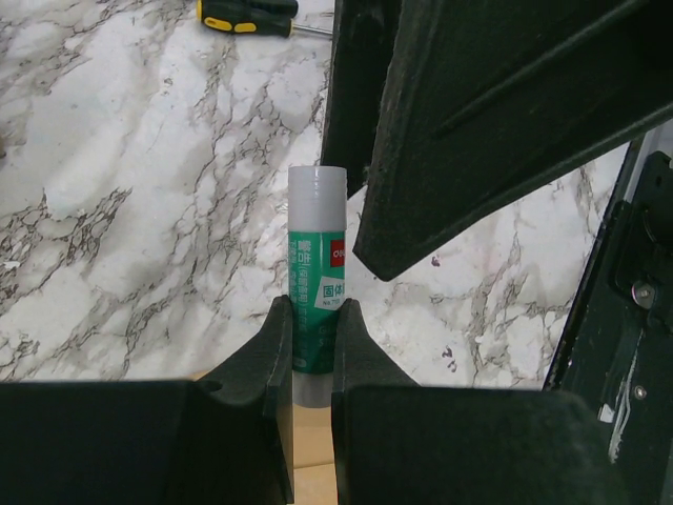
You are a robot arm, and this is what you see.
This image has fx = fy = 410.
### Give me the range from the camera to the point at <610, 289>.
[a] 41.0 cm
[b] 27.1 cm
a

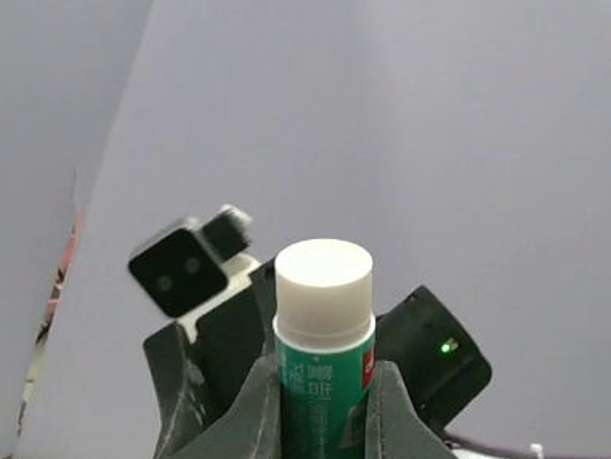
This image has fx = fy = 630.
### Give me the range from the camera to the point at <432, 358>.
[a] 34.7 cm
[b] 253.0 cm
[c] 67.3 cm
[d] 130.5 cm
a

